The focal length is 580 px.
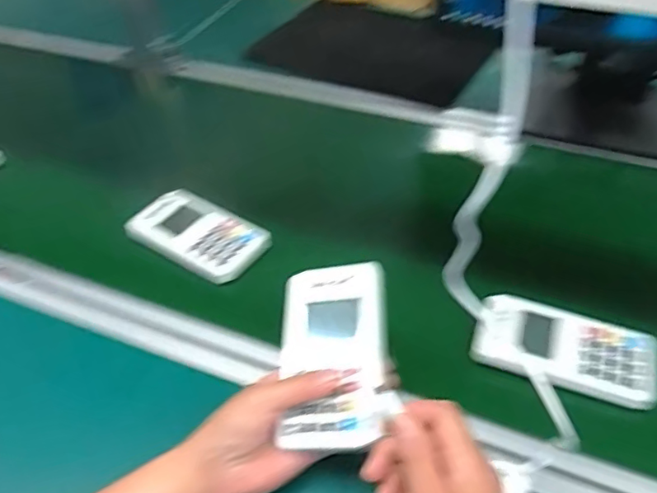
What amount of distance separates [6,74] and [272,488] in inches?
38.33

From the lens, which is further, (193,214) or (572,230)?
(572,230)

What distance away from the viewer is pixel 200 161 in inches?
39.94

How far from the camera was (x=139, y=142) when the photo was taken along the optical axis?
1.031 meters

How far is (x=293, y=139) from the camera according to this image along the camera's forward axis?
93.2 centimetres

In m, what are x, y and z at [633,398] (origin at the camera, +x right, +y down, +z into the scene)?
(0.246, 0.122, 0.466)

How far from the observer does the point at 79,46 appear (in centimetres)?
100.7

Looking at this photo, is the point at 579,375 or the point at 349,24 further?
the point at 349,24

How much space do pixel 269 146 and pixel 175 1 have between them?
0.590 m

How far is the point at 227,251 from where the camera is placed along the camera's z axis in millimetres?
602

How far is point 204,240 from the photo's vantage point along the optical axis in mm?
611

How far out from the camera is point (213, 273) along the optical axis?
0.587 m

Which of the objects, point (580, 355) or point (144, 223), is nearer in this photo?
point (580, 355)

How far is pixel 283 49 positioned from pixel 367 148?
0.255 meters

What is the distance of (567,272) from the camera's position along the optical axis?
860 millimetres

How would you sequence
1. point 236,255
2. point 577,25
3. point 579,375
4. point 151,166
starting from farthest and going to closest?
point 151,166
point 577,25
point 236,255
point 579,375

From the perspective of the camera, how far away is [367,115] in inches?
33.53

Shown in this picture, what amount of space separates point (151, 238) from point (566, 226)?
0.585 meters

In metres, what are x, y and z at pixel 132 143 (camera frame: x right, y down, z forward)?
(-0.351, -0.183, 1.035)

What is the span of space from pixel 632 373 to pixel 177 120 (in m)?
0.793

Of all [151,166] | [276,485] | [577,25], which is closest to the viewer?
[276,485]

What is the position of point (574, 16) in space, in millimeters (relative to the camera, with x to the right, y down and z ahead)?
(297, -278, 698)

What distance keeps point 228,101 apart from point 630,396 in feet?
2.375
